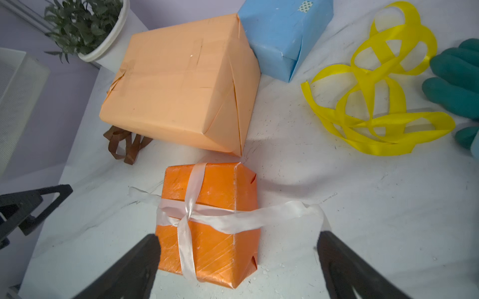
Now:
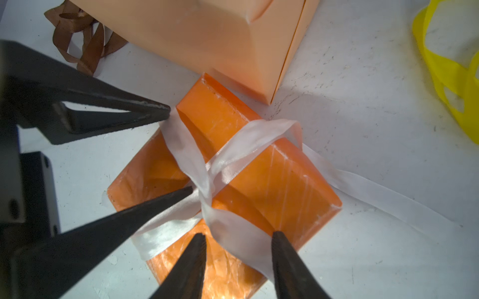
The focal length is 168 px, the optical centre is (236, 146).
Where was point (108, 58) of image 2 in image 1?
[142, 150]
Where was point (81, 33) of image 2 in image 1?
[124, 140]
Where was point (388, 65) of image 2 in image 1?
[300, 118]
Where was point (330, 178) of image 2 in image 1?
[285, 192]
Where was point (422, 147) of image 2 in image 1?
[332, 160]
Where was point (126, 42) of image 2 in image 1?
[152, 139]
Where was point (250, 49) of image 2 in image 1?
[209, 139]
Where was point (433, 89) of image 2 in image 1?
[327, 125]
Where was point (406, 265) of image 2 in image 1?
[345, 239]
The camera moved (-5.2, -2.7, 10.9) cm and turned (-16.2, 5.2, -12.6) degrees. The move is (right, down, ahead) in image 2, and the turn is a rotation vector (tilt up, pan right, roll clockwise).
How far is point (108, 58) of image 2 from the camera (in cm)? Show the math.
Match in image 1: (142, 150)
Lens distortion: small, but non-square pixels can throw off triangulation
Depth ≈ 27.0 cm
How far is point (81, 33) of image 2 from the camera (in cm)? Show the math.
Match in image 1: (124, 140)
Lens distortion: small, but non-square pixels can throw off triangulation
Depth ≈ 29.2 cm
